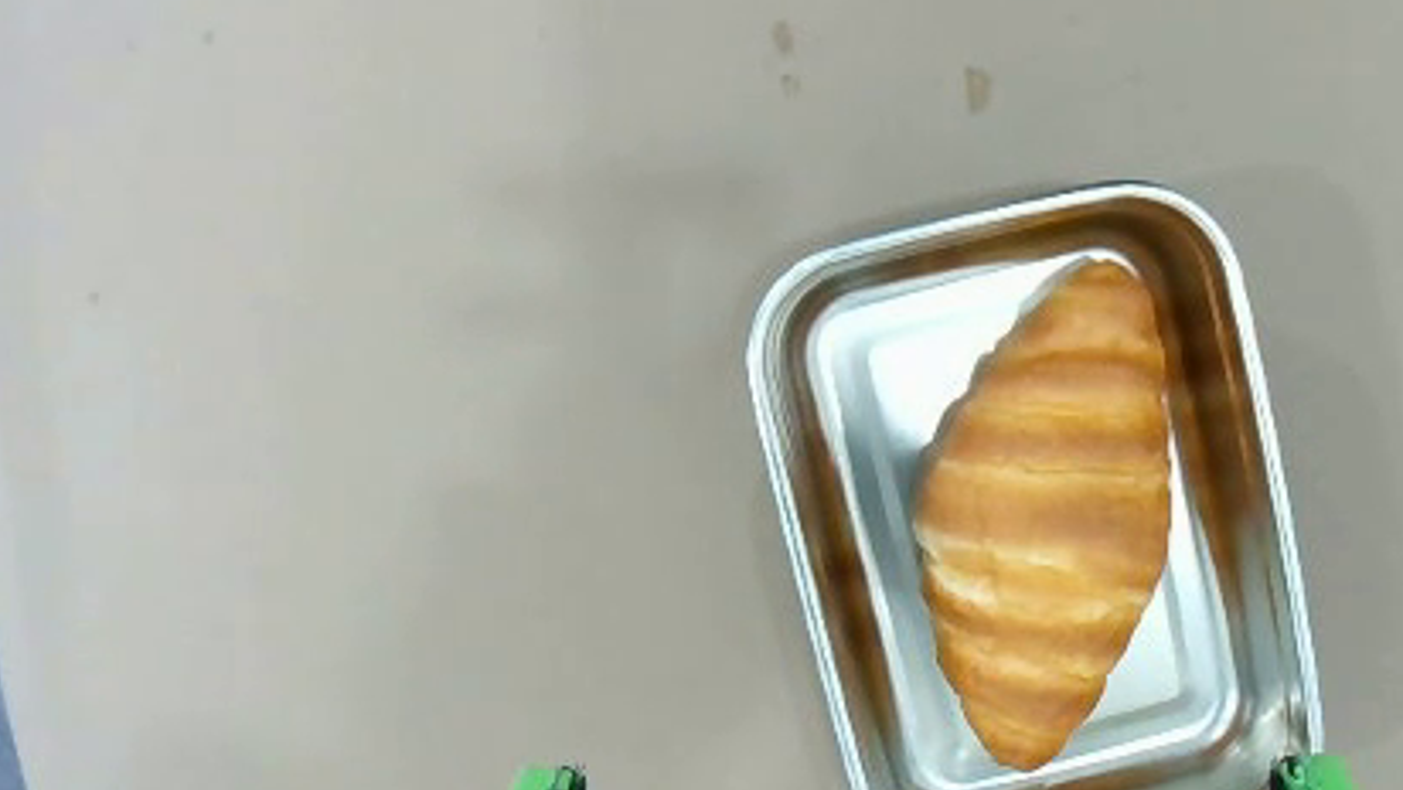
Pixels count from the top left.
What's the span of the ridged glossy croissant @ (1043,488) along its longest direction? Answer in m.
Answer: 0.131m.
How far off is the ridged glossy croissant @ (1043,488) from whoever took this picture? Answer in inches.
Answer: 12.6in.
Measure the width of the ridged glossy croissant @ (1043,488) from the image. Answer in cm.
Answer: 6.8cm.
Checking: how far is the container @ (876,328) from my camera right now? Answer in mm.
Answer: 355mm.
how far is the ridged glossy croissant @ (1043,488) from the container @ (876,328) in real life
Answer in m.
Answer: 0.072m.
